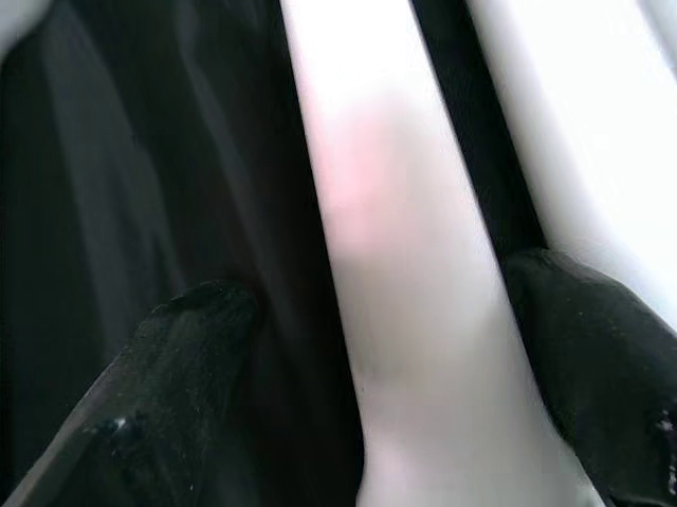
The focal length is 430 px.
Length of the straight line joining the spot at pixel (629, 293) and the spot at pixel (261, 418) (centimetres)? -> About 7.5 centimetres
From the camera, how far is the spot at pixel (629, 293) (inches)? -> About 2.7 inches
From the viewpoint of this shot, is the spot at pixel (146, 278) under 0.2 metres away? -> Yes
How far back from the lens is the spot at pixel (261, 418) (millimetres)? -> About 94 millimetres
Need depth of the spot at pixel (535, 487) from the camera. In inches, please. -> About 2.8 inches
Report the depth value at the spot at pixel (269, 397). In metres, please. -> About 0.095 metres
